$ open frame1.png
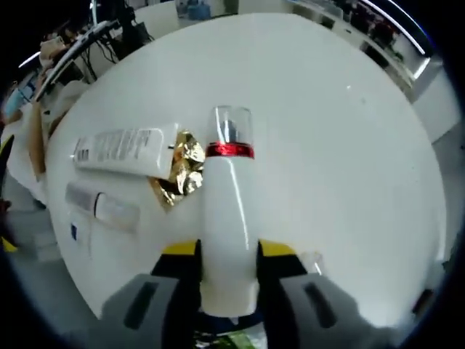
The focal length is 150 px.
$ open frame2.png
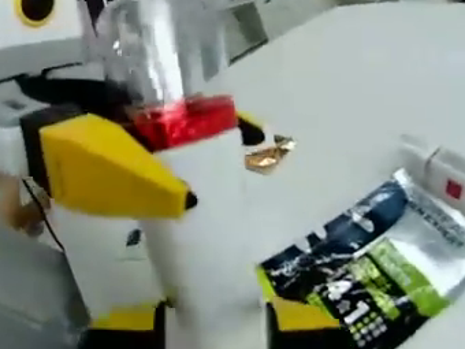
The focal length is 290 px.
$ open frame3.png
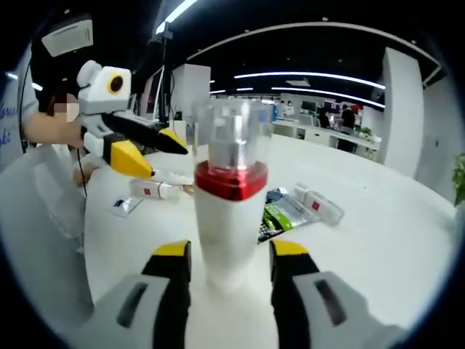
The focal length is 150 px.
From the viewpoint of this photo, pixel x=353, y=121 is 2.649 m away.
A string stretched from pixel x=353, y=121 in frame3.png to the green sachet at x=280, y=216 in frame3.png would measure 4.005 m.
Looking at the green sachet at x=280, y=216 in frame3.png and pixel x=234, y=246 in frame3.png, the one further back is the green sachet at x=280, y=216 in frame3.png.
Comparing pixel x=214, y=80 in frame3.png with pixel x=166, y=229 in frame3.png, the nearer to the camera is pixel x=166, y=229 in frame3.png.
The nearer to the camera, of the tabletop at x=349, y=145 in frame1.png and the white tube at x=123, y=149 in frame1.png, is the white tube.
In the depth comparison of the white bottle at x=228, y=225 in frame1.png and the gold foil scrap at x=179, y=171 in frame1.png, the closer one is the white bottle.
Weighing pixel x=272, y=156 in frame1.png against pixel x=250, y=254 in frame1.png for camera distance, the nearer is pixel x=250, y=254 in frame1.png.
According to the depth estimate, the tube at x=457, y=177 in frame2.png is 0.168 m from the camera.
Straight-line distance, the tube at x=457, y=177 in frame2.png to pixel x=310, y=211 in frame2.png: 0.130 m.
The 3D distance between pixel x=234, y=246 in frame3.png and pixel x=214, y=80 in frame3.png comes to 6.229 m.
